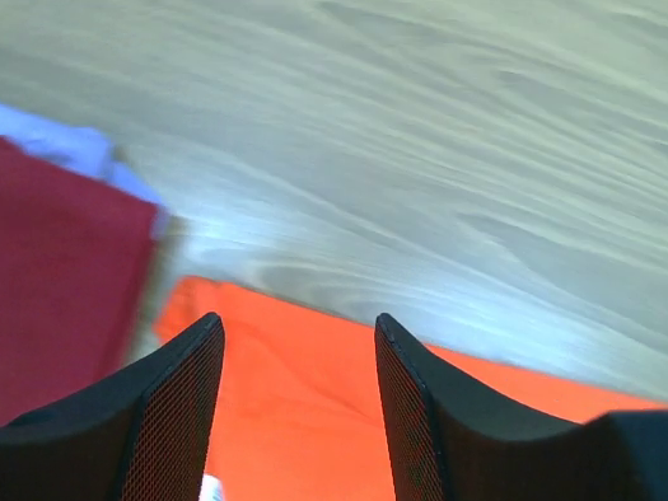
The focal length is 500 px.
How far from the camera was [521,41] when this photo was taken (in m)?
0.330

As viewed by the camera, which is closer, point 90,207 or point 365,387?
point 90,207

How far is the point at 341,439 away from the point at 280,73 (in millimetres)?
224

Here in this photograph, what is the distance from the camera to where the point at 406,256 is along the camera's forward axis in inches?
12.26

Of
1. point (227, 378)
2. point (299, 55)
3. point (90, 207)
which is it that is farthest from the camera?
point (299, 55)

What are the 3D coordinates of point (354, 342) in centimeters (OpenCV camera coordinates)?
(1.2, 5.5, 29.7)

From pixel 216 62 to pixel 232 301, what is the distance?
0.472 ft

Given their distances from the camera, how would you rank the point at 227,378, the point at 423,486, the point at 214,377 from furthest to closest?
the point at 227,378
the point at 214,377
the point at 423,486

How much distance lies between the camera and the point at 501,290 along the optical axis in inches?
12.58

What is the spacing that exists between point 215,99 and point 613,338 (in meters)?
0.297

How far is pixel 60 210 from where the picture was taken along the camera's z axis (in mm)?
235

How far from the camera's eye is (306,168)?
0.305m

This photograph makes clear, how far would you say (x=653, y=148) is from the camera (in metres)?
0.341

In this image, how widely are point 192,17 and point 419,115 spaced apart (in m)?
0.150

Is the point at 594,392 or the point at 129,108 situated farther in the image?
the point at 594,392

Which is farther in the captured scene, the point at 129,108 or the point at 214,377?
the point at 129,108

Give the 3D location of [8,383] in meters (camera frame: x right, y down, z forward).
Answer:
(-0.158, 0.065, 0.233)

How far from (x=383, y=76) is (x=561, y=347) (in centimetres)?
20.7

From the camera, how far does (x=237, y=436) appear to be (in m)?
0.280

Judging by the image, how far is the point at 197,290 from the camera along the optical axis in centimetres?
28.1

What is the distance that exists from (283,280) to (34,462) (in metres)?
0.251

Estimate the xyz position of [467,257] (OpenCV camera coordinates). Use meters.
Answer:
(0.084, 0.005, 0.317)

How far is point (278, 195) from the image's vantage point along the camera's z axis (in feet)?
0.989
